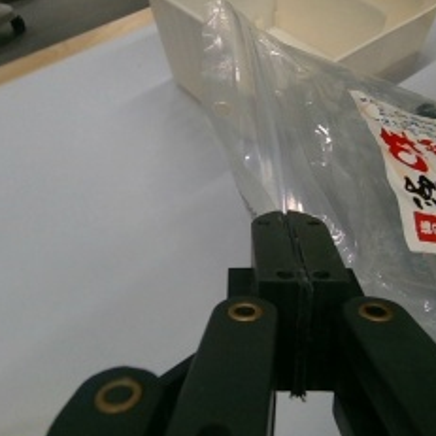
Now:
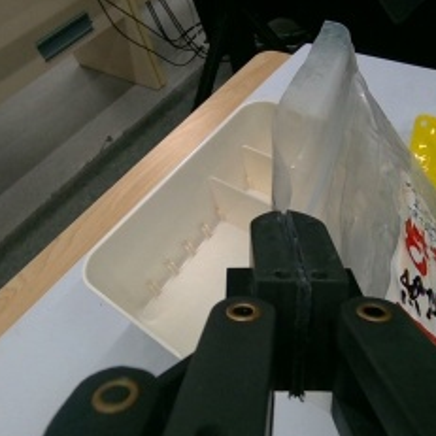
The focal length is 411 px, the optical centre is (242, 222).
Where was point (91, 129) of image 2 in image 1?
hidden
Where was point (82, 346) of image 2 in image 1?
[112, 88]
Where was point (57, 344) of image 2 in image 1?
[89, 83]
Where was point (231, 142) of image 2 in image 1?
out of view
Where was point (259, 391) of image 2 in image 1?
on the gripper
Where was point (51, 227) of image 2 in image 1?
hidden
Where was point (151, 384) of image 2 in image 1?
on the gripper
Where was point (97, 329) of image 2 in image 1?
[130, 80]
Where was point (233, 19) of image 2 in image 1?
out of view
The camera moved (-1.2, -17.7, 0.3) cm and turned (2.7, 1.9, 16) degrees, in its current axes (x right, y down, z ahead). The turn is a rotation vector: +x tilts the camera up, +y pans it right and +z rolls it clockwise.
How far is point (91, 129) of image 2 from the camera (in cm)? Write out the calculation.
Match in image 1: hidden, so can't triangulate
Depth ≈ 163.0 cm
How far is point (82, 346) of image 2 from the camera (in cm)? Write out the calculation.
Match in image 1: (112, 88)
Lens distortion: small
Corrected for the turn = (112, 88) rotated by (-2.7, -1.9, -16) degrees = (69, 150)
Disparity in y = 150 - 346 = -196 px
Pixels from centre = 150 - 222 = -72 px
Depth = (focal length · move down - pixels from centre · move ahead) / disparity = (411 · (-17.7) - (-72) · 0.3) / (-196) = (-7274.7 - (-21.6)) / (-196) = -7253.1 / (-196) = 37.0 cm
